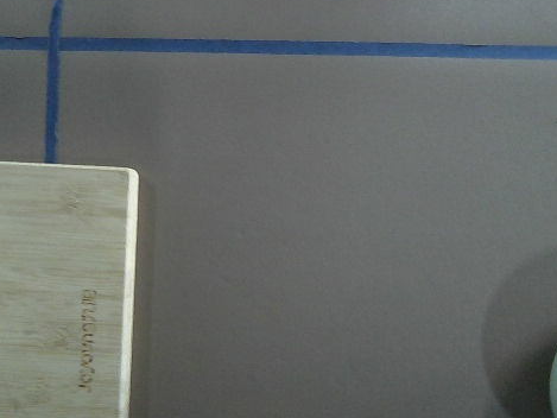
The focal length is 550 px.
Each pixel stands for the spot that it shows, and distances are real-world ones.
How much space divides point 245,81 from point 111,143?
10.8cm

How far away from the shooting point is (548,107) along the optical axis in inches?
15.74

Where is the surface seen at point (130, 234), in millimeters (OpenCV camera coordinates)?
(-104, 18, 383)

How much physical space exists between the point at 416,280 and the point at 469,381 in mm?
78

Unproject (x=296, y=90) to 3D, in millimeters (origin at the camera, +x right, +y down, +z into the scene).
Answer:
(13, -86, 399)

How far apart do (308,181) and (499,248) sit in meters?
0.142

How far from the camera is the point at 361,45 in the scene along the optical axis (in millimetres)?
400

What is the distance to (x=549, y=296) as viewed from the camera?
39.7 cm

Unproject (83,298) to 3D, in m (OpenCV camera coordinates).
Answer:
(-0.136, 0.063, 0.381)

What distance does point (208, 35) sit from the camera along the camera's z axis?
399mm

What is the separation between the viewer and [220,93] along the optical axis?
398mm

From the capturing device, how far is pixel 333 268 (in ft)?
1.300

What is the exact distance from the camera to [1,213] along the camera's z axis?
1.249 ft

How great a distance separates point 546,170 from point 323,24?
0.619 feet

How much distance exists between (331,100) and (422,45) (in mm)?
76

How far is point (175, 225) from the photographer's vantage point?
396 mm

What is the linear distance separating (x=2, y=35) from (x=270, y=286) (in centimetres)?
27.2

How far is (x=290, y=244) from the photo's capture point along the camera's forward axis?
39.7 cm
